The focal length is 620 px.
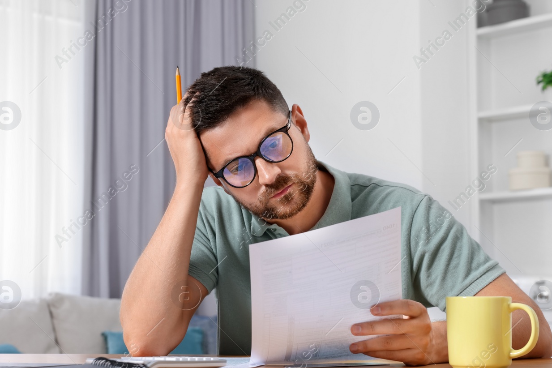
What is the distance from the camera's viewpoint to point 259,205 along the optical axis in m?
1.33

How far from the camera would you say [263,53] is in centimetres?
391

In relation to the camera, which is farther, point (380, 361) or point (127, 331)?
point (127, 331)

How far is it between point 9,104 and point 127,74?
68 cm

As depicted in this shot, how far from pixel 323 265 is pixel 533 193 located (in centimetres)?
256

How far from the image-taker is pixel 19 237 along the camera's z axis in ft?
9.47

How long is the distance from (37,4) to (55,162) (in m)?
0.79

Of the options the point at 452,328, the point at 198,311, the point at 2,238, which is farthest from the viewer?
the point at 198,311

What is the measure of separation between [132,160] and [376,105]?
1354mm

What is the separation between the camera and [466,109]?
3.44 meters

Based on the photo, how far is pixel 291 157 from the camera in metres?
1.30

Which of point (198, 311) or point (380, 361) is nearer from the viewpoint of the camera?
point (380, 361)

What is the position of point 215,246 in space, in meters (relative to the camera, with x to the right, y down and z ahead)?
(-0.14, 0.15, 1.46)

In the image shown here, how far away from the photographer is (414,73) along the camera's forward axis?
10.4 ft

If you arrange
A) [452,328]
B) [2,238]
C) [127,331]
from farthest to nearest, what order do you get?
1. [2,238]
2. [127,331]
3. [452,328]

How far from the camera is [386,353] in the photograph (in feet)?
2.95

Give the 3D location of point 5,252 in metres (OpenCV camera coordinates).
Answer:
(-1.25, 0.32, 2.83)

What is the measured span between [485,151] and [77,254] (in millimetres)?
2288

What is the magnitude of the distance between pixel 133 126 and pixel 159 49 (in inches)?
18.9

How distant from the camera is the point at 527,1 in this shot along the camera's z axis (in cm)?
345

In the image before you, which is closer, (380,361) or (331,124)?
(380,361)

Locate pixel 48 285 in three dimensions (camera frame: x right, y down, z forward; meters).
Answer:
(-1.12, 0.50, 3.01)

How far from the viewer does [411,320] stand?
89 cm
